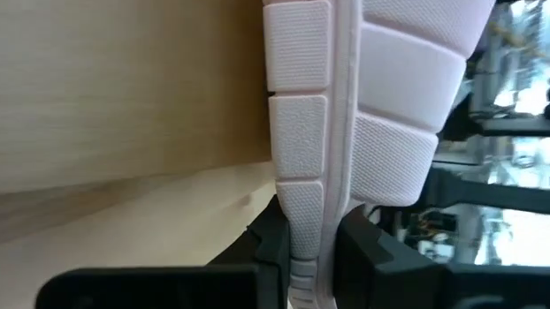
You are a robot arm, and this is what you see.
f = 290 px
Prompt: Farther one, point (x=232, y=244) or the pink slide at (x=309, y=220)?
Response: The pink slide at (x=309, y=220) lies farther out.

Prompt: Checking: how far is point (x=397, y=33) from my camera right now?
Response: Its depth is about 8.1cm.

Prompt: please estimate depth for point (x=426, y=85)
Response: Around 8.5cm.

Prompt: Estimate the real-world distance between the pink slide at (x=309, y=220) and point (x=365, y=35).
Response: It comes to 5.7cm.

Prompt: What distance separates point (x=408, y=100) from the camera?
Response: Around 8.6cm.

Prompt: Camera-to-point (x=421, y=42) range?
Response: About 8.2cm.

